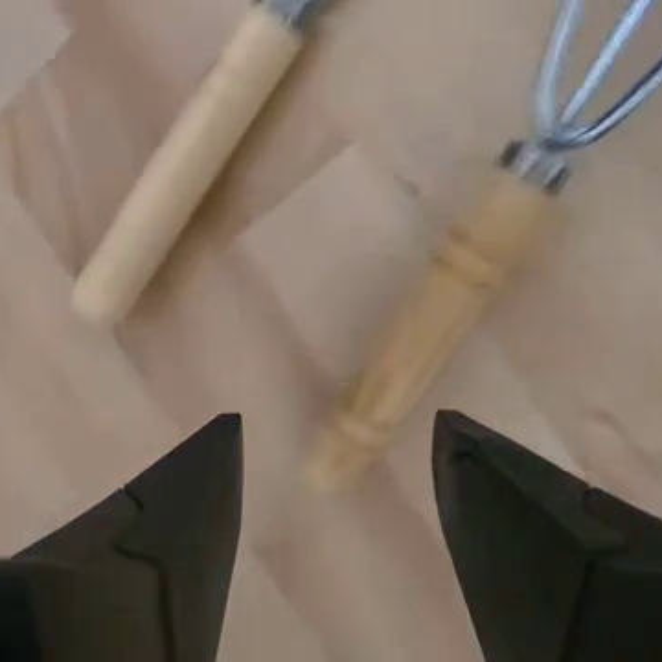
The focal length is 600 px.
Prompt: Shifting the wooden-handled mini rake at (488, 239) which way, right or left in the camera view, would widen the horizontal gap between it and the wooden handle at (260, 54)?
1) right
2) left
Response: 1

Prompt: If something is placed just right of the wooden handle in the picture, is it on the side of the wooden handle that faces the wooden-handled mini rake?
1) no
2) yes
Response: 2

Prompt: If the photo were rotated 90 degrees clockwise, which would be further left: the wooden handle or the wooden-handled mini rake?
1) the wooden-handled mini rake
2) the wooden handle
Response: 1

